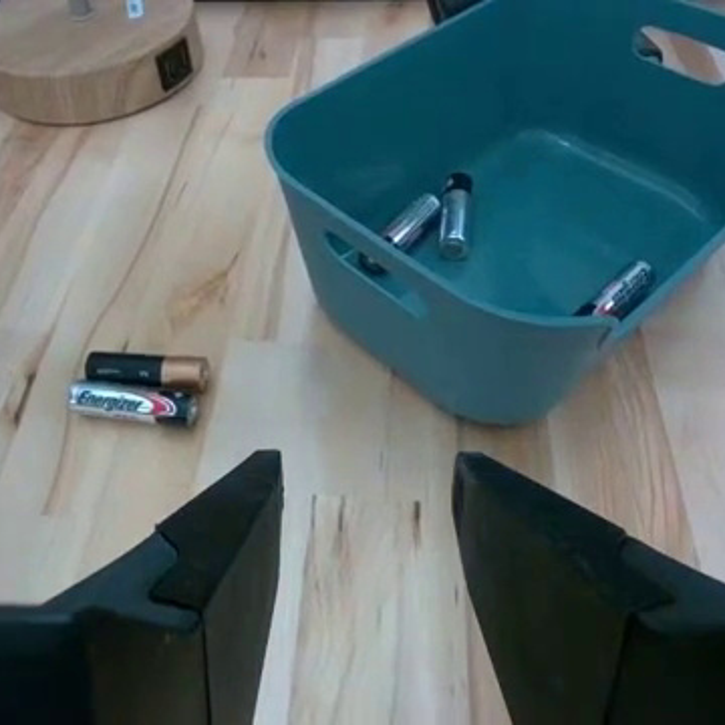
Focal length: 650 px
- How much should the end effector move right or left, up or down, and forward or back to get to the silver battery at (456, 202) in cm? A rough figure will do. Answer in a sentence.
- The silver battery at (456, 202) is 6 cm right, 2 cm up and 22 cm forward.
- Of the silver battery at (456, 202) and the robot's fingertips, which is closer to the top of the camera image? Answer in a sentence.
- The silver battery at (456, 202) is closer to the top edge than the robot's fingertips.
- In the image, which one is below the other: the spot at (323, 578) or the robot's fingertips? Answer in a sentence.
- The spot at (323, 578) appears below the robot's fingertips in the image.
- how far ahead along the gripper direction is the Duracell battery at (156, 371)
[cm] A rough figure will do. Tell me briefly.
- Approximately 14 cm.
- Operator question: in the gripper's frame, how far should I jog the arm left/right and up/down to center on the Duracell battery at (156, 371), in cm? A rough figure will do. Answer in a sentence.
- The in-plane displacement from the gripper axis to the Duracell battery at (156, 371) amounts to 7 cm left and 3 cm down.
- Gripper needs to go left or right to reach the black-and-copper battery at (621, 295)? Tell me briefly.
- Looks like right.
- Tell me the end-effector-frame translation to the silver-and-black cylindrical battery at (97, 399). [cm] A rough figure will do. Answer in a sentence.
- Using the gripper's own axes, the move from the fingertips to the silver-and-black cylindrical battery at (97, 399) is 9 cm left, 4 cm down and 14 cm forward.
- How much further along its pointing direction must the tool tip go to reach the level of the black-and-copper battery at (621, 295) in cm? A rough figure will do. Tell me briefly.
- 16 cm in the pointing direction.
